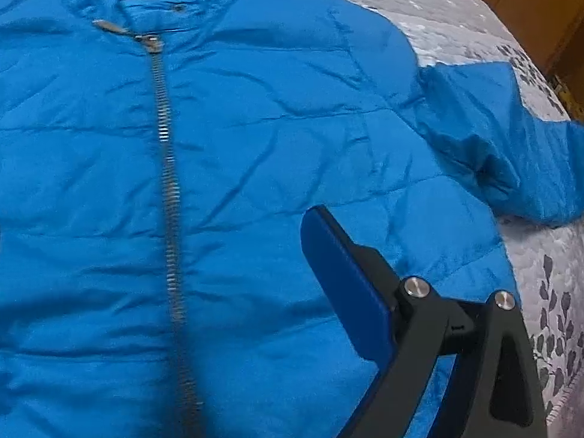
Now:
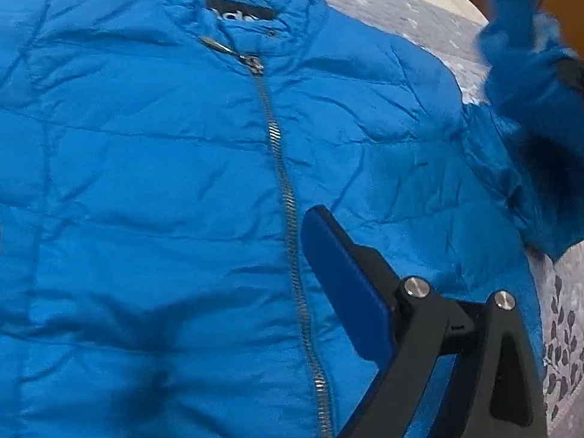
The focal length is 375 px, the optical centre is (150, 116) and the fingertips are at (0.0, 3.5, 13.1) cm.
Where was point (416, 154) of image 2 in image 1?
[351, 128]
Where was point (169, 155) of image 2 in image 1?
[41, 147]
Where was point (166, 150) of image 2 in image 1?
[40, 142]
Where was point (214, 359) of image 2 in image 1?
[58, 366]
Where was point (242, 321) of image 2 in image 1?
[88, 327]
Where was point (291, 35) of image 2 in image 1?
[201, 8]
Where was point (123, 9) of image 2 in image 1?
[18, 2]
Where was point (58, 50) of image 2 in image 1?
out of view
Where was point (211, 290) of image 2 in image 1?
[59, 291]
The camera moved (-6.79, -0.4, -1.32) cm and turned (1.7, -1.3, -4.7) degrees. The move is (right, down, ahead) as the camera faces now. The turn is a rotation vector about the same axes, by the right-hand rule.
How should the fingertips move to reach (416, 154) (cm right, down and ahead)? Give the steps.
Same point in image 1: (351, 128)
Lens distortion: too large to triangulate
Depth by eye ≈ 23.4 cm
Right of the camera ≈ 20.5 cm
Down from the camera ≈ 2.9 cm
Offset = (right, down, depth) - fingertips = (20.5, 2.9, 23.4) - (0.0, 3.5, 13.1) = (20.5, -0.6, 10.3) cm
Between the fingers? no
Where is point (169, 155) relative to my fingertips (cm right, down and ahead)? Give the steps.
Same point in image 1: (41, 147)
Lens distortion: small
Without the rotation = (41, 147) rotated by (-1.7, 1.3, 4.7) degrees = (47, 149)
Shift in x = 47 - 169 = -122 px
Pixels from centre = 47 - 150 = -103 px
Depth = (focal length * move right - pixels from centre * move ahead) / shift = (375 * (-6.79) - (-103) * (-1.32)) / (-122) = (-2546.25 - 135.96) / (-122) = -2682.21 / (-122) = 22.0 cm
Right of the camera = (x - centre x) * depth / focal length = (169 - 150) * 22.0 / 375 = 1.1 cm
Down from the camera = (y - centre y) * depth / focal length = (155 - 116) * 22.0 / 375 = 2.3 cm
Offset = (right, down, depth) - fingertips = (1.1, 2.3, 22.0) - (0.0, 3.5, 13.1) = (1.1, -1.2, 8.9) cm
Between the fingers? no
